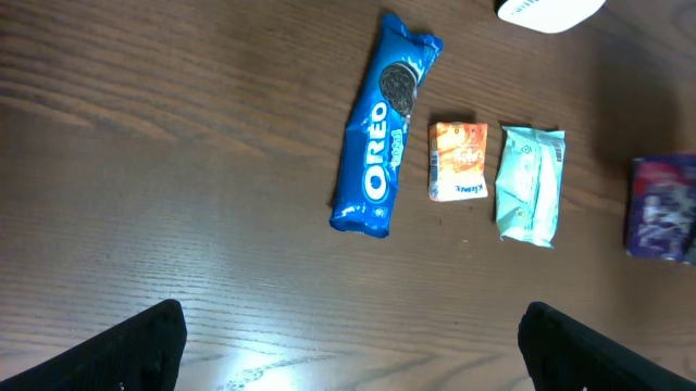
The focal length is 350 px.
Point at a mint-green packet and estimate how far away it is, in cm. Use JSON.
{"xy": [527, 183], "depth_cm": 36.0}
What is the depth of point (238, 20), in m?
0.29
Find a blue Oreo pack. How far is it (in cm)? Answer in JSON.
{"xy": [407, 53], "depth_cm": 30.8}
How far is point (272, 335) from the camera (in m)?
0.33
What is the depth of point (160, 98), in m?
0.28
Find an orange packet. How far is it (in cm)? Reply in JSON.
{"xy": [458, 139], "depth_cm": 33.0}
